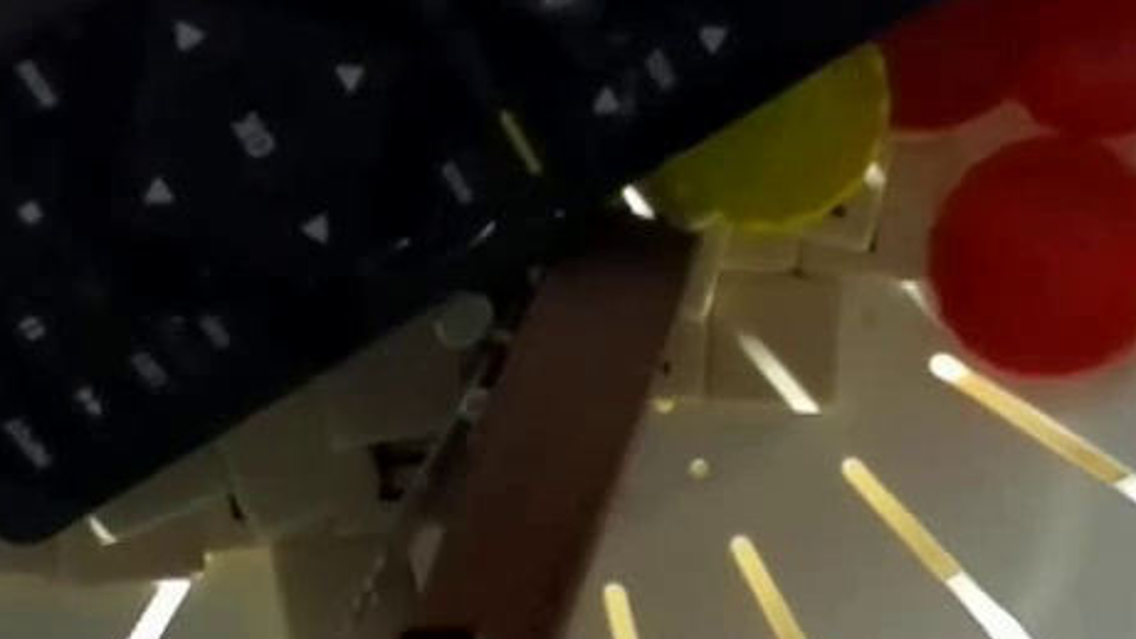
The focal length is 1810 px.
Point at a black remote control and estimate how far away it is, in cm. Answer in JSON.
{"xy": [230, 119], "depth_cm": 19.2}
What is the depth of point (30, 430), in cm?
19.9
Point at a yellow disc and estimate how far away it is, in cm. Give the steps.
Pixel: (791, 149)
Edge pixels: (686, 226), (887, 105)
Size in the image = √((887 - 686)² + (226 - 105)²) = 235 px
True size ≈ 2.9 cm
Distance from the camera = focal length × true size / size in the image = 1810 × 2.9 / 235 = 22.3 cm
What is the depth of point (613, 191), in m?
0.21
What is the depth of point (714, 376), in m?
0.25
